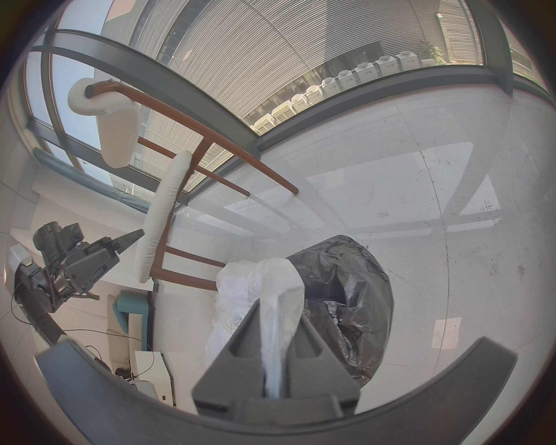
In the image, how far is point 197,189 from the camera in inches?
60.11

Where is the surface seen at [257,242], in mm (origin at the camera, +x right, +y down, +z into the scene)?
(-92, 82, 671)

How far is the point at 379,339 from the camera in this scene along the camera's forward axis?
0.119 m

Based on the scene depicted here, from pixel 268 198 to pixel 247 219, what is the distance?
166 mm

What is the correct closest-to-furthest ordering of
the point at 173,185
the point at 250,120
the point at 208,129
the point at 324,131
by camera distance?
the point at 173,185 < the point at 208,129 < the point at 324,131 < the point at 250,120

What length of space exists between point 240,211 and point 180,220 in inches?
57.63

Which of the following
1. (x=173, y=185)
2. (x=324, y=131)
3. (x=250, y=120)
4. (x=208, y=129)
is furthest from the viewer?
(x=250, y=120)

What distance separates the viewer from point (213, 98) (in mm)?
646

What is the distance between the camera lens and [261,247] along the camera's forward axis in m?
0.640

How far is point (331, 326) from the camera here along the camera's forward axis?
15.1 centimetres

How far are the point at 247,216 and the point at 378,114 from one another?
2.521ft

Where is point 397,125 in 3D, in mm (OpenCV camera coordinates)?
(432, -356, 385)

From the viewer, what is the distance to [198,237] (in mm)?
1162

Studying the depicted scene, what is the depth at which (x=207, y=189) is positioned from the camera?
140.7 cm

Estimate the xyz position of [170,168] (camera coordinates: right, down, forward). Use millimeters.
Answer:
(-270, -140, 314)

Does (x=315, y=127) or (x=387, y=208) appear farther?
(x=315, y=127)

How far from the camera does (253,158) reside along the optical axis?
1.448 ft

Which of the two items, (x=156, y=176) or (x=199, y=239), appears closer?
(x=199, y=239)

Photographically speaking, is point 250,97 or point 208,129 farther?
point 250,97

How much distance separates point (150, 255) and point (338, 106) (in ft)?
2.822

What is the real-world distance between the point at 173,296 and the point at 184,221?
874mm

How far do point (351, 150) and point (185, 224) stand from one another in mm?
1727

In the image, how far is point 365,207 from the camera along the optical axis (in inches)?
16.04
